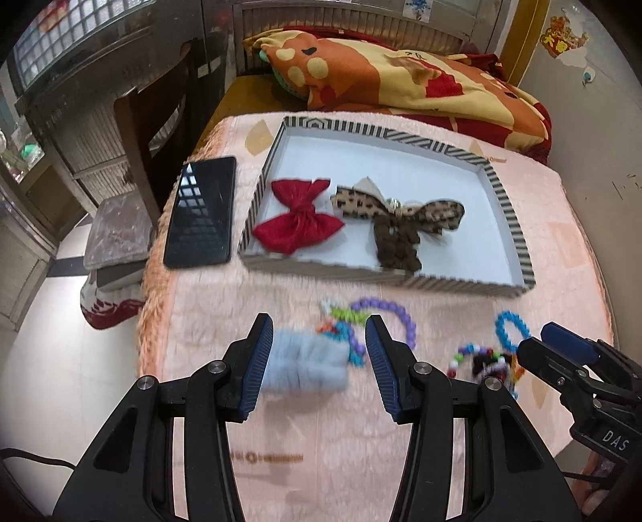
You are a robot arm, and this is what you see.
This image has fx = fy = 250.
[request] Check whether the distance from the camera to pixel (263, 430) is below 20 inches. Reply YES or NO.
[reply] YES
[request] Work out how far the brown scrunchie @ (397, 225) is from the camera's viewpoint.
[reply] 9.6 inches
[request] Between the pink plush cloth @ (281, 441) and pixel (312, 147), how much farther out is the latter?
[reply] 6.2 inches
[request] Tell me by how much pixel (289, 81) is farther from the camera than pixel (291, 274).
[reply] 3.6 inches
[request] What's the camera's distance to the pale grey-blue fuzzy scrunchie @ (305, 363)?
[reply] 6.6 inches
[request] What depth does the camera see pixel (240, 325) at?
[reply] 8.1 inches
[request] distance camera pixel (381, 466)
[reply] 6.1 inches
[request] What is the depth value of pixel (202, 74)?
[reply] 19.0 inches
